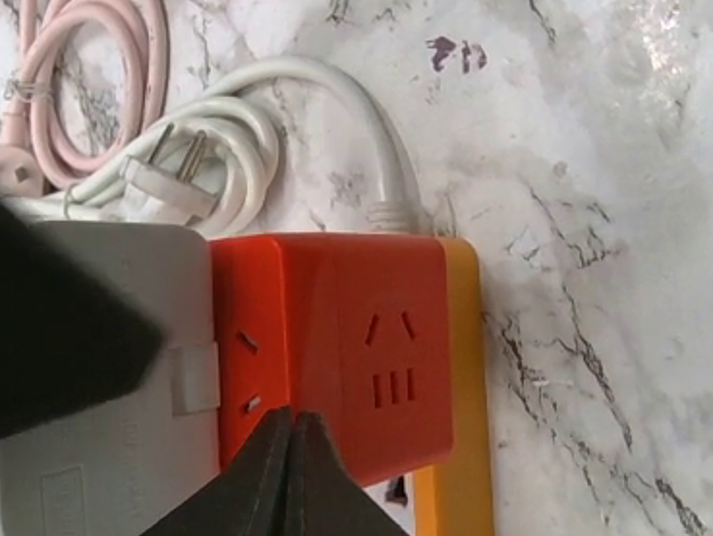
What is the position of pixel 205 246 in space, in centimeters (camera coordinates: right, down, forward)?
(-3.2, -0.4, 16.1)

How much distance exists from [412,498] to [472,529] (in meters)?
0.022

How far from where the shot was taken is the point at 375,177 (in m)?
0.254

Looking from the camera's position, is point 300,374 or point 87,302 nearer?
point 87,302

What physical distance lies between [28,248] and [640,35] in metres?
0.161

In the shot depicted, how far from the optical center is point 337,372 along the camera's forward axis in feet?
0.524

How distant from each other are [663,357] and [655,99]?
0.066 m

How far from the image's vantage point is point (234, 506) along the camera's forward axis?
93 mm

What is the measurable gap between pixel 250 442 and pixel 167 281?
4.5 centimetres

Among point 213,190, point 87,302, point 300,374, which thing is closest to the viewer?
point 87,302

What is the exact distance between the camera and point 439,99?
9.42 inches

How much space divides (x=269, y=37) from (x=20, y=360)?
7.87 inches

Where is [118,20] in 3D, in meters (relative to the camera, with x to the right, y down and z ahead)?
(-0.102, -0.106, 0.330)

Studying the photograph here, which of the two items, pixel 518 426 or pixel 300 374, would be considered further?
pixel 518 426

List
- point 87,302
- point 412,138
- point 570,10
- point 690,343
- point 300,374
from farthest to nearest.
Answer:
point 412,138, point 570,10, point 690,343, point 300,374, point 87,302

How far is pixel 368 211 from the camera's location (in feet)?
0.837

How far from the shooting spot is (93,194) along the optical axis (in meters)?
0.313

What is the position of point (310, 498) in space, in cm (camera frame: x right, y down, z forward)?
(-0.6, 3.0, 9.5)

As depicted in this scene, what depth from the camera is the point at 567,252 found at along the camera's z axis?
21.3 cm

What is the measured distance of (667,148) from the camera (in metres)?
0.197

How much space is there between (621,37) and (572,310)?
73 millimetres

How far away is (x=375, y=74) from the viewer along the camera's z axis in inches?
10.00
